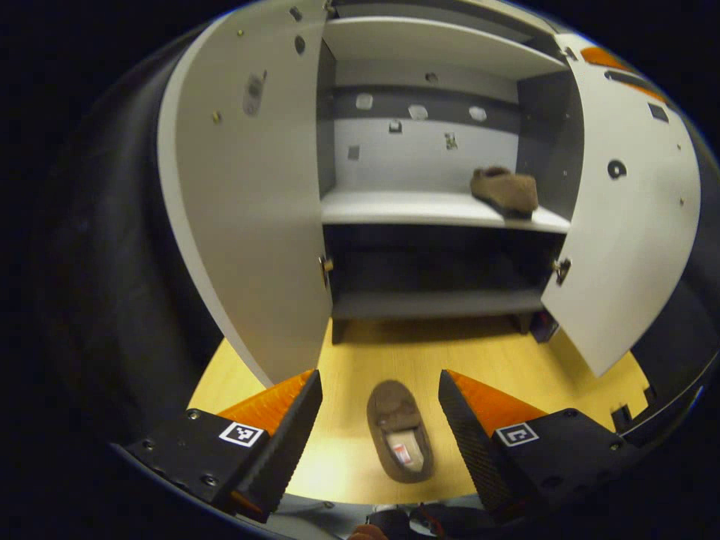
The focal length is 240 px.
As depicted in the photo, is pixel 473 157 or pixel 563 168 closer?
pixel 563 168

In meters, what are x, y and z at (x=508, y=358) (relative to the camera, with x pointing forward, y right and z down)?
(0.436, 0.336, 0.230)

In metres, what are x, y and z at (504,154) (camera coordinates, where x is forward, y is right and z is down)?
(0.502, 0.388, -0.367)

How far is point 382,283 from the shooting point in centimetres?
52.6

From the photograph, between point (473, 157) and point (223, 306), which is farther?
point (473, 157)

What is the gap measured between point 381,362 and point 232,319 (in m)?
0.386

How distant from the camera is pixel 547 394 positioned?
325 millimetres

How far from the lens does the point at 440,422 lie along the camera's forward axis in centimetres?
33.2

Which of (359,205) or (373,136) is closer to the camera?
(359,205)

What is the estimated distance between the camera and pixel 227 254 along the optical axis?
155 millimetres

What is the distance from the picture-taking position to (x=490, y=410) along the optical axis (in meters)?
0.082

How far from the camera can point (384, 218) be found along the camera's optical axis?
0.372 metres

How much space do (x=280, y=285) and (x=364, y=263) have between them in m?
0.369

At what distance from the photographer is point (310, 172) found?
30.9cm

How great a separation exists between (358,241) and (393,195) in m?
0.226

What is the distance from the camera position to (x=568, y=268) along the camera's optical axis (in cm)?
32.7

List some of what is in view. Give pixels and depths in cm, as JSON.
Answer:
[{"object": "pale wooden floor", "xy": [471, 353], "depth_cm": 46.8}]

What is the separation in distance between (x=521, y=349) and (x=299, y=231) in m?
0.558
